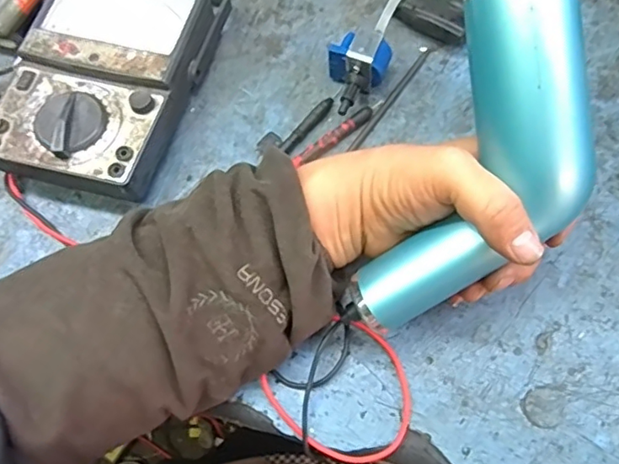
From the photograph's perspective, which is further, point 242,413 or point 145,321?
point 242,413

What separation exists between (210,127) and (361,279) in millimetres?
187

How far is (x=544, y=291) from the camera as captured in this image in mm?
357

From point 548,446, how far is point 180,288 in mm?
235

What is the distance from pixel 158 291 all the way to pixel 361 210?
0.118m

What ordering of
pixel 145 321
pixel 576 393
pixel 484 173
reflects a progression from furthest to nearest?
1. pixel 576 393
2. pixel 145 321
3. pixel 484 173

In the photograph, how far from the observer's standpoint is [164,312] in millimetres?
293

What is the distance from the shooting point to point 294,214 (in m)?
0.296

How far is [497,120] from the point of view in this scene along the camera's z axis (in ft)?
0.890

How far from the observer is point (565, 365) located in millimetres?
338

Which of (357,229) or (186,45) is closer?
(357,229)

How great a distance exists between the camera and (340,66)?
0.412 meters

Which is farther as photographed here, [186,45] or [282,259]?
[186,45]

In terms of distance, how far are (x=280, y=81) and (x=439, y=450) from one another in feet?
0.957

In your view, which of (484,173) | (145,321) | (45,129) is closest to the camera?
(484,173)

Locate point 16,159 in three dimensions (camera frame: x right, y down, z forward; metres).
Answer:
(-0.194, -0.048, 0.389)

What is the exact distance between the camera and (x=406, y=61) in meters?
0.435

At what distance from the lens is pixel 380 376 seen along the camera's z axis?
1.140 feet

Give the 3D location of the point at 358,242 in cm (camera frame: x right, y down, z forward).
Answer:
(3.0, 0.7, 33.1)

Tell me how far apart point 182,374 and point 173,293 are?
0.046 meters

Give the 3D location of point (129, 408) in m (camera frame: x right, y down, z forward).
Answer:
(-0.094, 0.094, 0.303)

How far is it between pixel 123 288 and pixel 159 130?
0.464 ft

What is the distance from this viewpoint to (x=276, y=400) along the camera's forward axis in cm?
34.6
